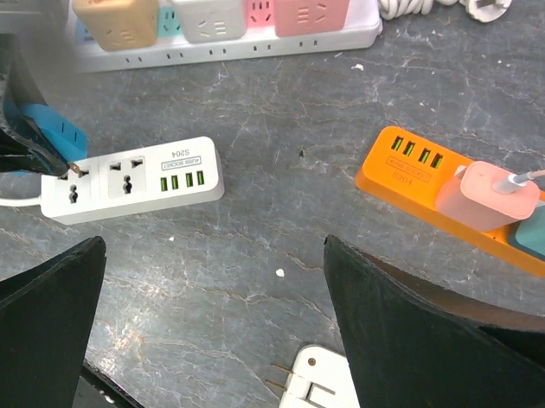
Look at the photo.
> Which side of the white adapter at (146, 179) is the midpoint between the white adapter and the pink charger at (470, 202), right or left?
Right.
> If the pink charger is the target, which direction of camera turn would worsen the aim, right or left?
Left.
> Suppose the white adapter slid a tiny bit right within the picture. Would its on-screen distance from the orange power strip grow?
No.
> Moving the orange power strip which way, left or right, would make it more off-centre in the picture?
Right.
